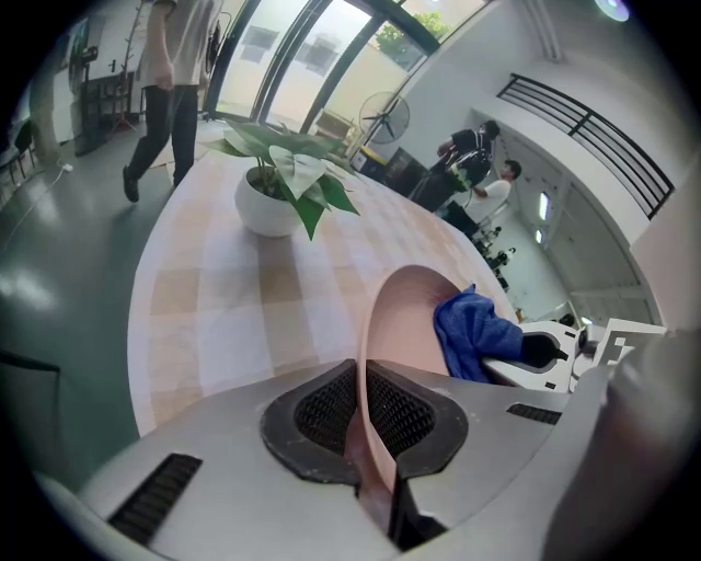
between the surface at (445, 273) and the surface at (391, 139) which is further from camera the surface at (391, 139)
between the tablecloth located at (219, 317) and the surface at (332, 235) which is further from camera the surface at (332, 235)
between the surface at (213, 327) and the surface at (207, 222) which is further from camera the surface at (207, 222)
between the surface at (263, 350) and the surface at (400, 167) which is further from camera the surface at (400, 167)
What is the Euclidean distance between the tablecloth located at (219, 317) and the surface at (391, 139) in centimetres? roughly 311.0 centimetres
